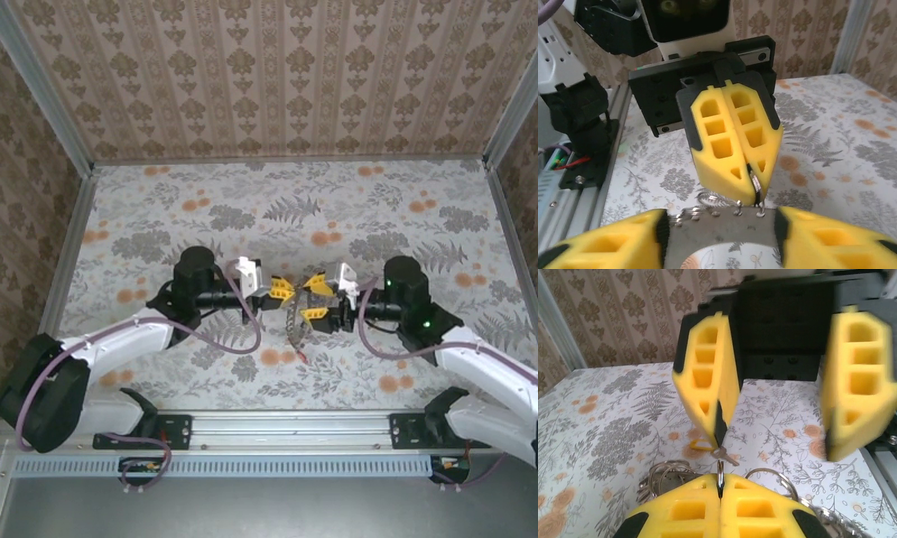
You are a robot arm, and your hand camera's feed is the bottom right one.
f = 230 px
Input: Find the distance between the small silvery key at pixel (727, 457) and the camera. I need it in inches. A rough figure will do. Just the number.
Output: 14
Input: Does the point at (641, 278) appear deeper in the image than the point at (804, 401)?
Output: Yes
Input: Is the point at (540, 396) less than 10 inches out from the lens?
Output: No
Input: I want to know how far the point at (653, 434) is from the camera. I need it in inches. A rough figure will do. Just the number.
Output: 17
Input: How far apart are the point at (653, 434) and the small silvery key at pixel (727, 457) in real space, point to point (inches)? A rough figure will do. Just the number.
Output: 6
Input: How far is the point at (843, 336) from where the picture was taken (inches)? A rough figure will do. Just the number.
Output: 4
Input: quick q: the point at (722, 345) under 8.6 inches from the cam?
Output: Yes
